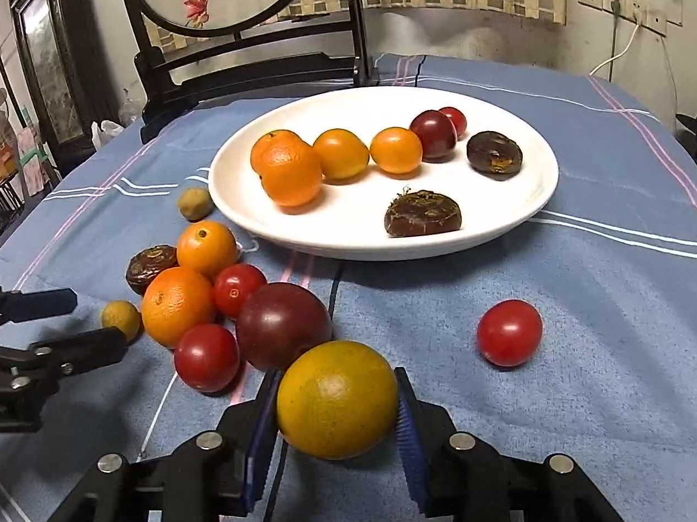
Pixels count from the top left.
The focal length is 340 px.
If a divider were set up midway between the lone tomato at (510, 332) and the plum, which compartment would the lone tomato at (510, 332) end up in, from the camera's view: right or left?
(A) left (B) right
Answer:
B
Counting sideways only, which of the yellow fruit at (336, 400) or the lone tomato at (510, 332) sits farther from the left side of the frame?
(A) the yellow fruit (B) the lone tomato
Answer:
B
